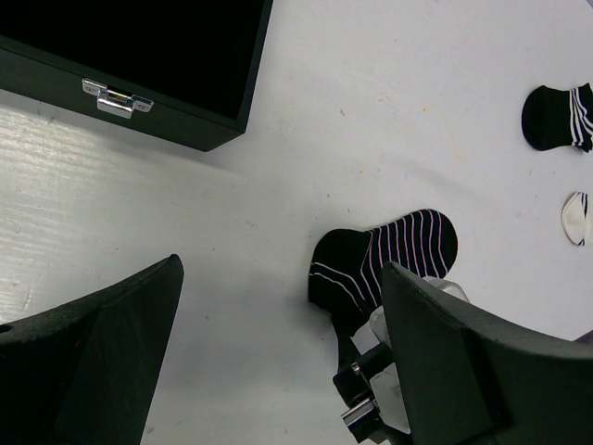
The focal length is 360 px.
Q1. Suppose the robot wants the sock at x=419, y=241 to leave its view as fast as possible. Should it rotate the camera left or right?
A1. Left

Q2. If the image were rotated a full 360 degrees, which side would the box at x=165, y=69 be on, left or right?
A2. Left

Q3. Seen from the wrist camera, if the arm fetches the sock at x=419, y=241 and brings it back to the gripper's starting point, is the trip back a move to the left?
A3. Yes

